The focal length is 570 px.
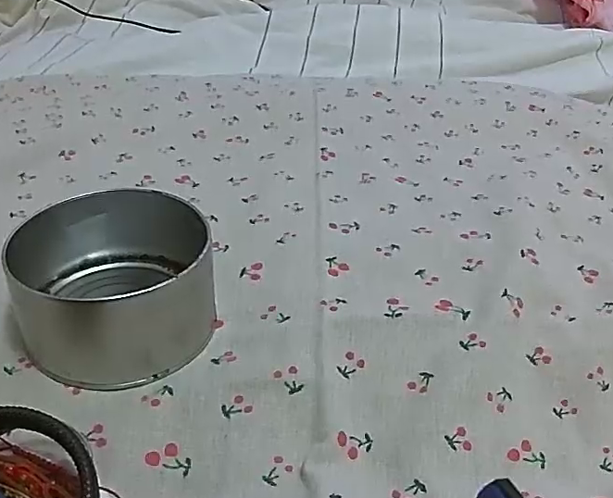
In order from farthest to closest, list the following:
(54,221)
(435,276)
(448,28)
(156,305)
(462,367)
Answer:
(448,28) → (435,276) → (54,221) → (462,367) → (156,305)

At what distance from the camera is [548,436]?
0.747 ft

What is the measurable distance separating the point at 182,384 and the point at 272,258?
0.10 meters

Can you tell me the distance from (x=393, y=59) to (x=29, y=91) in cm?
42.2

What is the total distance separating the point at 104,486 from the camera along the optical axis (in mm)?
194

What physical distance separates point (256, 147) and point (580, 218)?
251 mm

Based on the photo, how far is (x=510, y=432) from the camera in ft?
0.75

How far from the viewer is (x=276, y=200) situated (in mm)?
372

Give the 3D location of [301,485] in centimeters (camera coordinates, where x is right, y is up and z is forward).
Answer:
(-0.1, -8.8, 20.0)

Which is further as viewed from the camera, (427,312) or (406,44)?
(406,44)

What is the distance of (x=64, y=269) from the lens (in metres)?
0.28

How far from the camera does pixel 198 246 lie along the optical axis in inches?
10.71

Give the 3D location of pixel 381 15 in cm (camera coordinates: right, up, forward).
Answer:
(10.2, 30.9, 70.4)

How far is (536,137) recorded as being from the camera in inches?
19.39

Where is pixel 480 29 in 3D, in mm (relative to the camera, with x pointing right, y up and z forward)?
(236, 299, 705)

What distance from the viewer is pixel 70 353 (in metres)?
0.22

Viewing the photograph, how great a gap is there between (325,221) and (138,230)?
0.12m

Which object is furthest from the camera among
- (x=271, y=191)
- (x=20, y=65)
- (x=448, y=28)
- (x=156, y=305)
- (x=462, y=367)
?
(x=448, y=28)

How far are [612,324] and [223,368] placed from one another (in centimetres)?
20.8

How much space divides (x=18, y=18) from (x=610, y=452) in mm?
923

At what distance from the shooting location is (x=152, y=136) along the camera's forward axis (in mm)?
454

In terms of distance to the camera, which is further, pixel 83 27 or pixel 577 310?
pixel 83 27

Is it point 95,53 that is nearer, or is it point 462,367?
point 462,367
